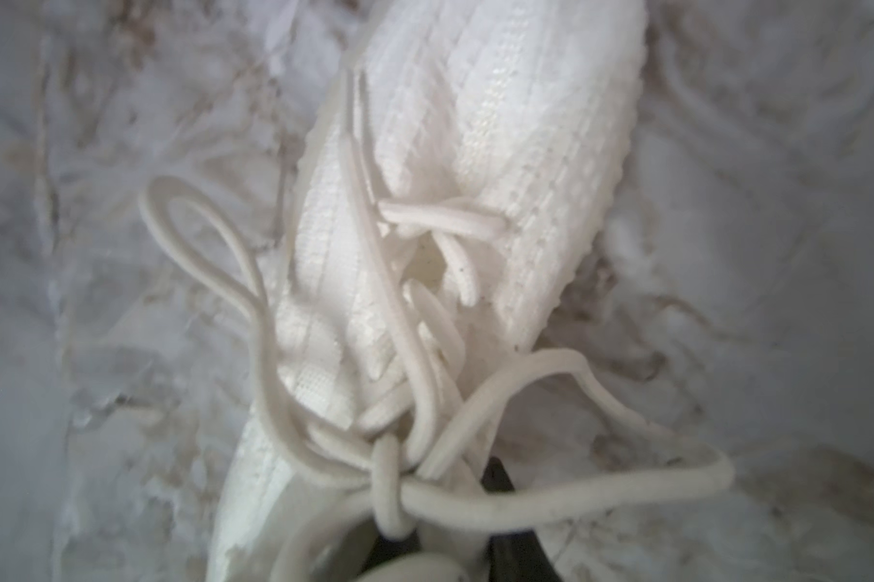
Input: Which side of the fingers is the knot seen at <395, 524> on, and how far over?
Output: 0.011 m to the left
